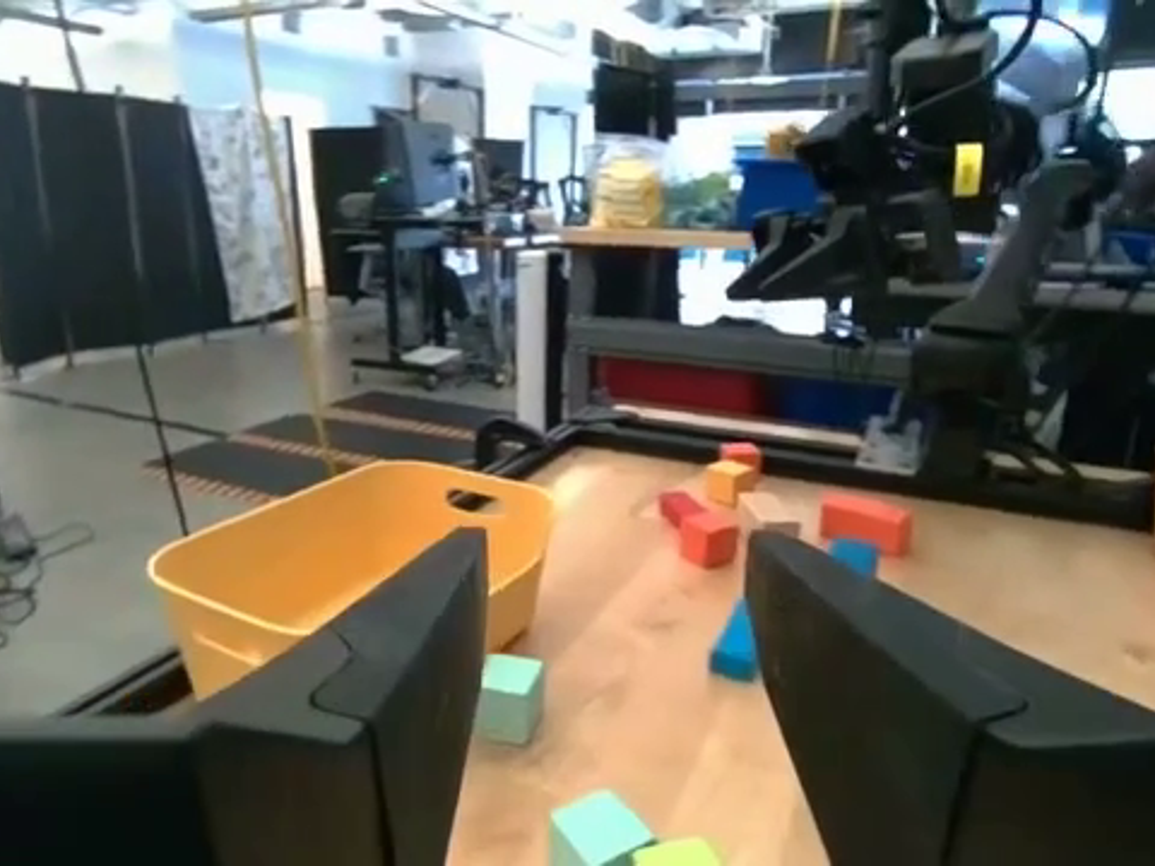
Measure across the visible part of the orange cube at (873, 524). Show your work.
True span ≈ 6.7 cm
Endpoints: (821, 510), (911, 535)
Apparent span = sqrt((911 - 821)^2 + (535 - 510)^2) = 93 px
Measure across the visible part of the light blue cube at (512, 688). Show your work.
True span ≈ 3.9 cm
Endpoints: (504, 740), (518, 657)
Apparent span = sqrt((518 - 504)^2 + (740 - 657)^2) = 84 px
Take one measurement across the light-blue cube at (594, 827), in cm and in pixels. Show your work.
True span ≈ 3.6 cm
Endpoints: (552, 827), (648, 827)
Apparent span = 648 - 552 = 96 px
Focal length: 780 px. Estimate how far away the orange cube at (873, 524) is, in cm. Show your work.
Distance = focal length * true span / apparent span = 780 * 6.7 / 93 = 56.2 cm
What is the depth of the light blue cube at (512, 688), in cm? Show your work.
Distance = focal length * true span / apparent span = 780 * 3.9 / 84 = 36.2 cm
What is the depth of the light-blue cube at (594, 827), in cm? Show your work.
Distance = focal length * true span / apparent span = 780 * 3.6 / 96 = 29.2 cm
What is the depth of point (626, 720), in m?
0.398
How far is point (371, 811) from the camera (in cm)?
5.8
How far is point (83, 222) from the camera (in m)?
5.052
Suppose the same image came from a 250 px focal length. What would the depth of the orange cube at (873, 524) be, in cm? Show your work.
Distance = focal length * true span / apparent span = 250 * 6.7 / 93 = 18.0 cm
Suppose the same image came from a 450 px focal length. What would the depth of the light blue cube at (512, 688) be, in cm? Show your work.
Distance = focal length * true span / apparent span = 450 * 3.9 / 84 = 20.9 cm
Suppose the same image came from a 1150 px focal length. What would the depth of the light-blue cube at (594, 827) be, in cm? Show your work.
Distance = focal length * true span / apparent span = 1150 * 3.6 / 96 = 43.1 cm
